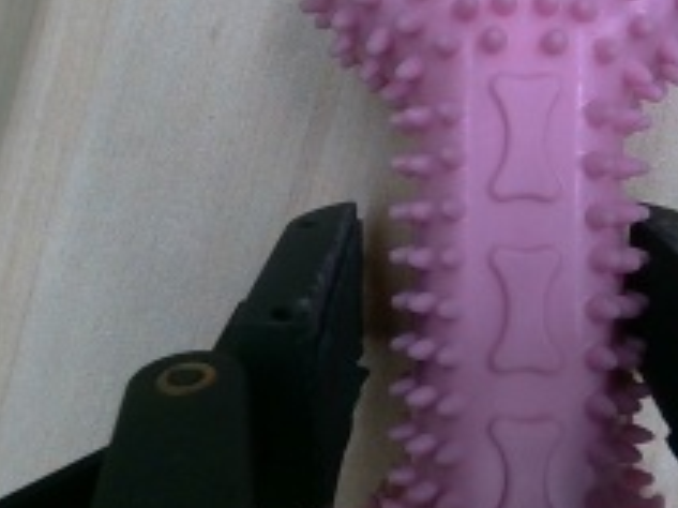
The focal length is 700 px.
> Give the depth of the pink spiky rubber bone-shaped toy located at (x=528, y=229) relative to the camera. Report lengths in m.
The z-distance from the camera to the pink spiky rubber bone-shaped toy located at (x=528, y=229) is 0.072 m.
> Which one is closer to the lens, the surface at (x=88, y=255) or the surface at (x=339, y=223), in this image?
For the surface at (x=88, y=255) versus the surface at (x=339, y=223), closer to the camera is the surface at (x=339, y=223).
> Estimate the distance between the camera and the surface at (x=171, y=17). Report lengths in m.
From the lens, the surface at (x=171, y=17) is about 0.117 m away.
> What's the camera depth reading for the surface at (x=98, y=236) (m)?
The range from the camera to the surface at (x=98, y=236) is 0.121 m.
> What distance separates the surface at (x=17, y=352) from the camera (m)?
The surface at (x=17, y=352) has a depth from the camera of 0.123 m.
